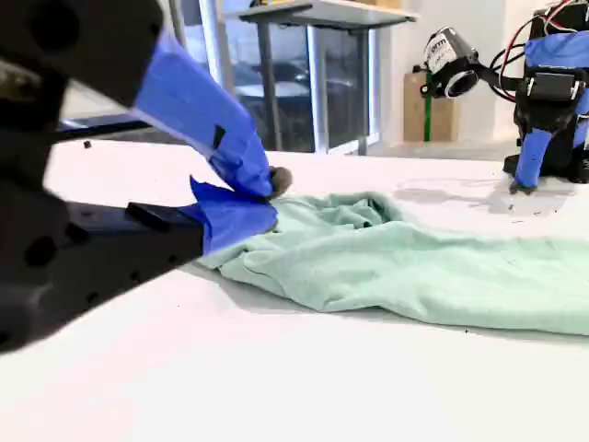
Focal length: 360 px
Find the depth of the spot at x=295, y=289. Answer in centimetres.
The depth is 20.4 cm.
